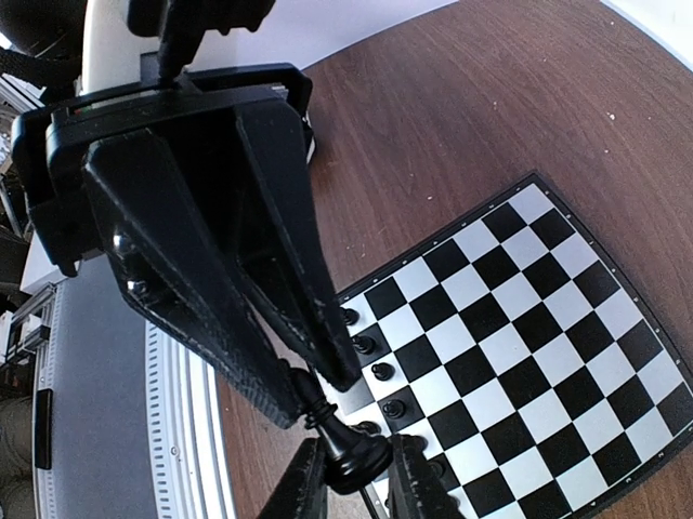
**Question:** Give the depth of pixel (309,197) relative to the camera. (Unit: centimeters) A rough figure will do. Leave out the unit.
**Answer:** 9

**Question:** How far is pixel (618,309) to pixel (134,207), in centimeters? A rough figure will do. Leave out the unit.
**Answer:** 31

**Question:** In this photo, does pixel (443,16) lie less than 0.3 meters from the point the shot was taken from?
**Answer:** No

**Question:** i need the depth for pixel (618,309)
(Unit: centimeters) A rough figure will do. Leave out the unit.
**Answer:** 24

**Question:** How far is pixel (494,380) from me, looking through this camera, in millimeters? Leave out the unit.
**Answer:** 259

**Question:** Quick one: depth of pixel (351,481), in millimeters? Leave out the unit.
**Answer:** 76

